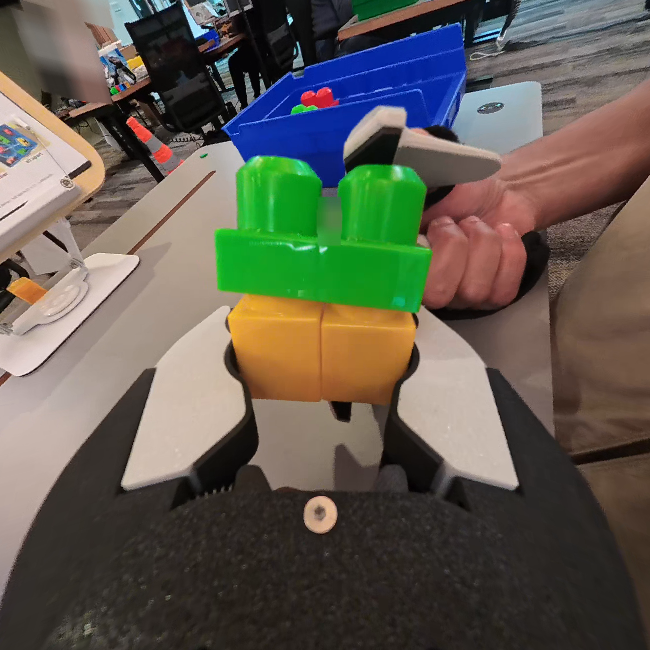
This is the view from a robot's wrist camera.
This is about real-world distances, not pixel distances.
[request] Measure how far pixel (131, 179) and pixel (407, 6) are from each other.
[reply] 358.4 cm
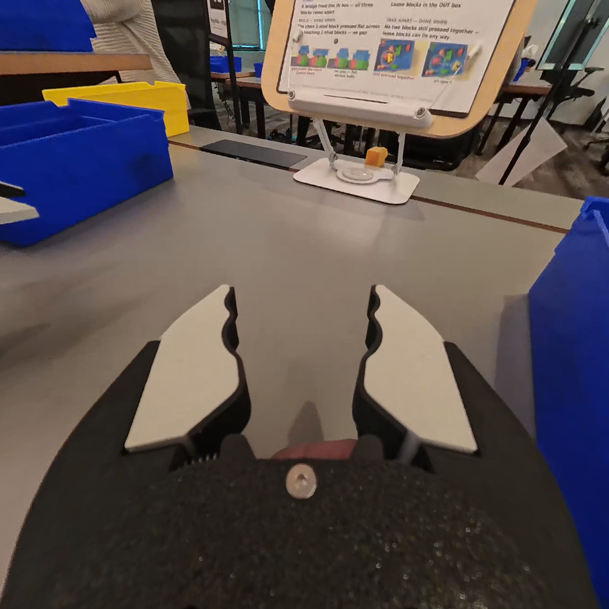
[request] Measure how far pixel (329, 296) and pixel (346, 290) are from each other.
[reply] 2.2 cm
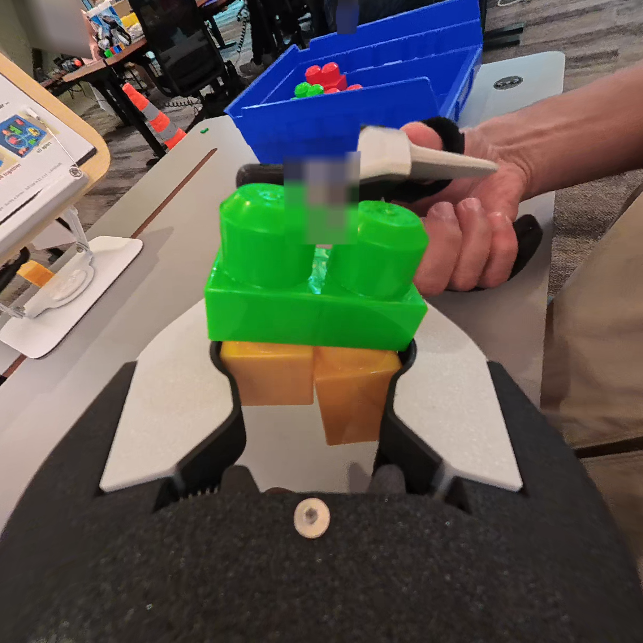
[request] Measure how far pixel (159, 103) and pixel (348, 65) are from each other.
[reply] 491.2 cm
